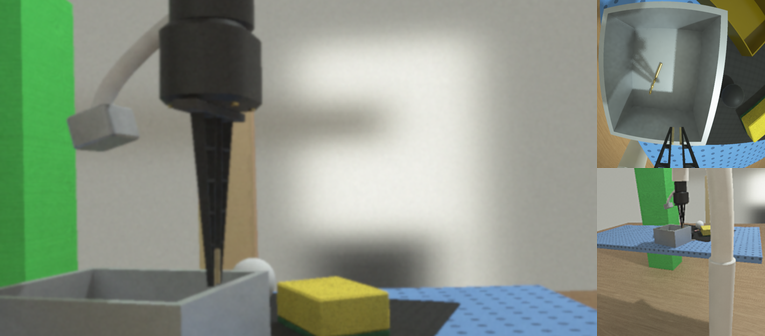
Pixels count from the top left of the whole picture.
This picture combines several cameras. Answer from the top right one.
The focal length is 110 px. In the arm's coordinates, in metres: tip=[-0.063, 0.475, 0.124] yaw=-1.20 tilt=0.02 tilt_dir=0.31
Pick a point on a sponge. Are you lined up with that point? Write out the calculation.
Sponge: pixel (764, 114)
Going straight down, the gripper lands at: (676, 101)
Offset right in the image ≈ 0.167 m
Offset up in the image ≈ -0.018 m
Image right, in the arm's axes = (cos(yaw), sin(yaw)) = (cos(-1.20), sin(-1.20)) = (0.362, -0.932)
Image up, in the arm's axes = (-sin(yaw), cos(yaw)) = (0.932, 0.362)
Move = offset right × image right + offset up × image up = 0.167 × (0.362, -0.932) + (-0.018) × (0.932, 0.362) = (0.044, -0.162) m
Target = tip + move = (-0.063, 0.475) + (0.044, -0.162) = (-0.019, 0.313) m
Distance to move = √(0.044² + (-0.162)²) = 0.168 m
Lined up (within 0.02 m)? 0.168 ≥ 0.02, so no
